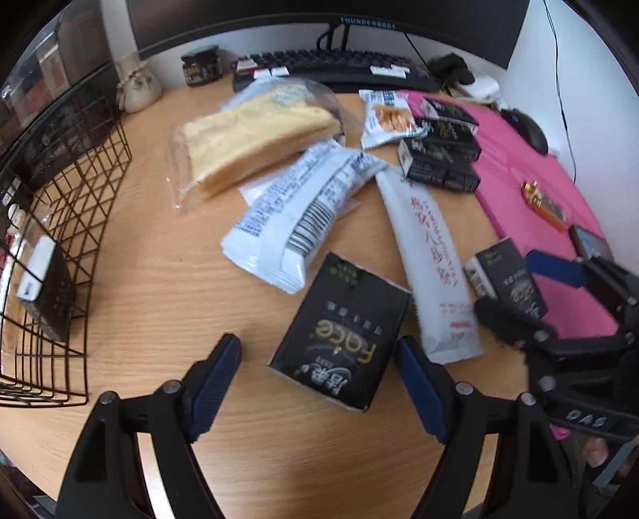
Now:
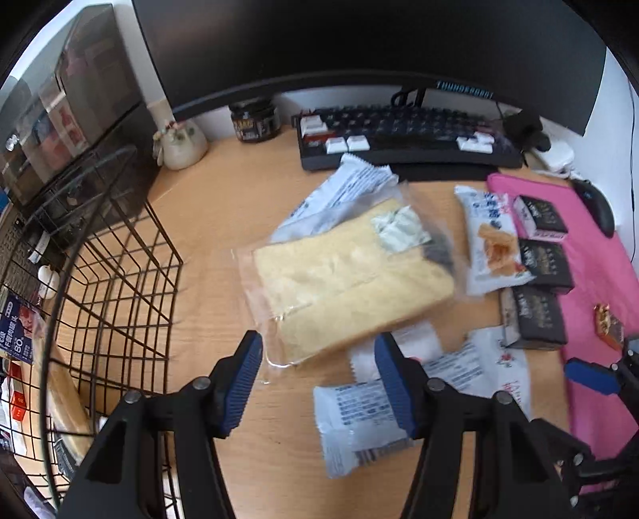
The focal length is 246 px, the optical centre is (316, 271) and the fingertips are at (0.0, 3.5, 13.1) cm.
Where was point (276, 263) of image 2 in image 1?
[198, 126]
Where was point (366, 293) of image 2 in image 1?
[258, 126]
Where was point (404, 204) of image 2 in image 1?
[298, 84]
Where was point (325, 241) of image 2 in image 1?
[235, 109]
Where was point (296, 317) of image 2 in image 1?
[206, 149]
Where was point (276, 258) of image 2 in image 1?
[199, 123]
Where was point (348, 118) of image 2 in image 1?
[276, 58]
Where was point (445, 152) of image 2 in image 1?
[359, 75]
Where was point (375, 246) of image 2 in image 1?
[270, 104]
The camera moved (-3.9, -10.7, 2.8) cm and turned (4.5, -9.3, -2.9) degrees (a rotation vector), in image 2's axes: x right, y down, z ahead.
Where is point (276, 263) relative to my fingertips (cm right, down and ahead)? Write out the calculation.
In image 1: (198, 126)
Lens distortion: too large to triangulate
Depth by eye ≈ 15.5 cm
Right of the camera = (x - centre x) × depth / focal length = (276 - 316) × 15.5 / 246 = -2.5 cm
Down from the camera = (y - centre y) × depth / focal length = (263 - 271) × 15.5 / 246 = -0.5 cm
Offset = (right, down, depth) - fingertips = (-2.5, -0.5, 15.5) - (0.0, 3.5, 13.1) = (-2.5, -4.0, 2.4) cm
Between the fingers? no
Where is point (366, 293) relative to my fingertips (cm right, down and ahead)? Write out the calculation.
In image 1: (258, 126)
Lens distortion: too large to triangulate
Depth by eye ≈ 13.7 cm
Right of the camera = (x - centre x) × depth / focal length = (366 - 316) × 13.7 / 246 = 2.8 cm
Down from the camera = (y - centre y) × depth / focal length = (293 - 271) × 13.7 / 246 = 1.2 cm
Offset = (right, down, depth) - fingertips = (2.8, 1.2, 13.7) - (0.0, 3.5, 13.1) = (2.8, -2.3, 0.6) cm
Between the fingers? no
